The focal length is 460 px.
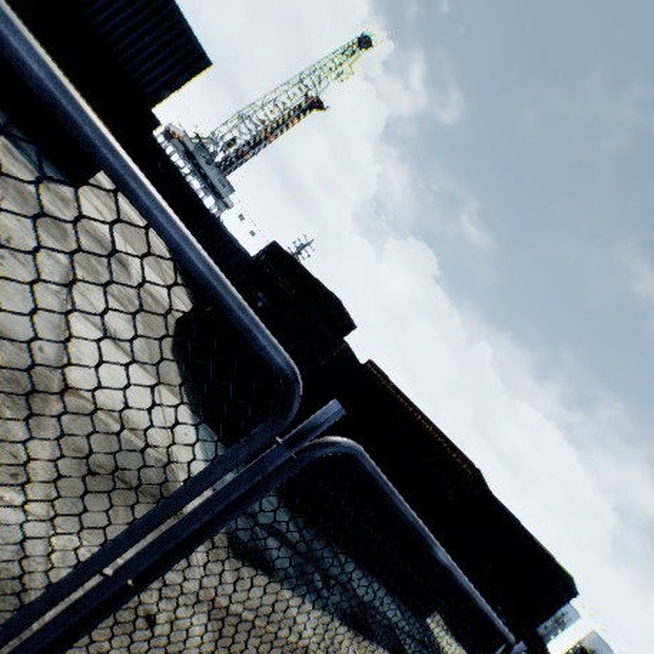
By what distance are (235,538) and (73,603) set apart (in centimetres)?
478

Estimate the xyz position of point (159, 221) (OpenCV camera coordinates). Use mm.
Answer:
(-414, -257, 1114)

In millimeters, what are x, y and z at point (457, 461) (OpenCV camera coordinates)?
(7284, 7687, 26094)

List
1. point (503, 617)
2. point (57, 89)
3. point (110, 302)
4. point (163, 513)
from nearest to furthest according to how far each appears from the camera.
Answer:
point (57, 89) < point (163, 513) < point (110, 302) < point (503, 617)

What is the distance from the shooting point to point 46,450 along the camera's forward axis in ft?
12.3

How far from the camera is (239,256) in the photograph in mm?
20219

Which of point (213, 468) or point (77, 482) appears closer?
point (213, 468)

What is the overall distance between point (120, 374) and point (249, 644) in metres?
3.81

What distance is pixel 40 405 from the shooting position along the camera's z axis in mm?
4110

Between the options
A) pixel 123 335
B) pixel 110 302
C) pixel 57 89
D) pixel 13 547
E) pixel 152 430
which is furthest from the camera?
pixel 110 302

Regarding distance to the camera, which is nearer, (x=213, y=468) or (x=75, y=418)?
(x=213, y=468)

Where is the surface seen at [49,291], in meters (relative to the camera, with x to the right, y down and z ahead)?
(-3.81, -0.48, 6.09)

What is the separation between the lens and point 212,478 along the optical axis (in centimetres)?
157

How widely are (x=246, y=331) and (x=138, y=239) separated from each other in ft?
54.7

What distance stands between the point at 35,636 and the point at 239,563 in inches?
174

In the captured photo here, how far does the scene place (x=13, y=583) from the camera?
8.60 feet

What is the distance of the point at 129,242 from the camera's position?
1433 centimetres

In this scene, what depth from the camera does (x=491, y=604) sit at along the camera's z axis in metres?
20.9

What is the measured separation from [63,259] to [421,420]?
24.9m

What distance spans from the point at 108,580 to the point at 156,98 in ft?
59.8

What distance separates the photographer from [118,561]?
3.59m

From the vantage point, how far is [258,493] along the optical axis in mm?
1700

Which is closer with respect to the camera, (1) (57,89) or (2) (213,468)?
(1) (57,89)
